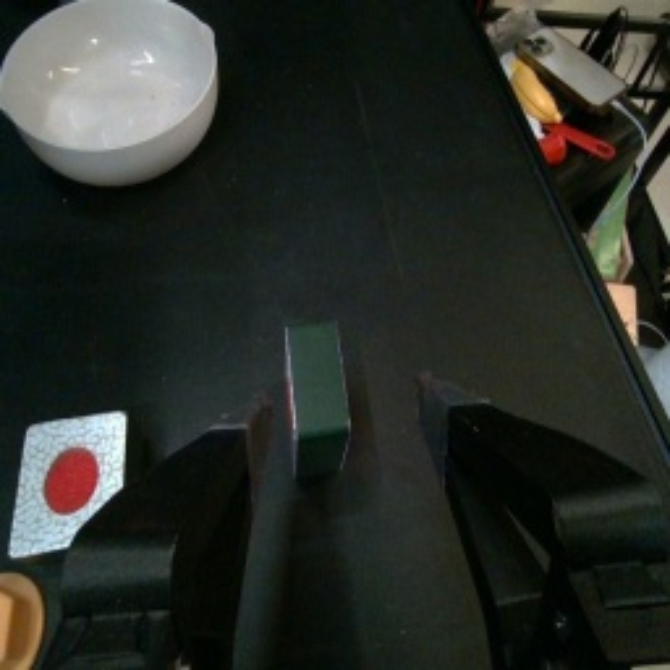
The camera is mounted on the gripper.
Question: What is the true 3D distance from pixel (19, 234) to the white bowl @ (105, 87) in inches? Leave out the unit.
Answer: 3.8

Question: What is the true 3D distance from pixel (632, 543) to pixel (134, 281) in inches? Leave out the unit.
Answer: 9.4

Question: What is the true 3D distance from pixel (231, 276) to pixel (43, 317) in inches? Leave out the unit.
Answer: 4.0

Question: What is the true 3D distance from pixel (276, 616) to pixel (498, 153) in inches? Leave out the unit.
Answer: 10.8

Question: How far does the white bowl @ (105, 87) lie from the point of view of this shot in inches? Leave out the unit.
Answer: 11.1

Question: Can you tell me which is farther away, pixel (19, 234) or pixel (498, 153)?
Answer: pixel (498, 153)

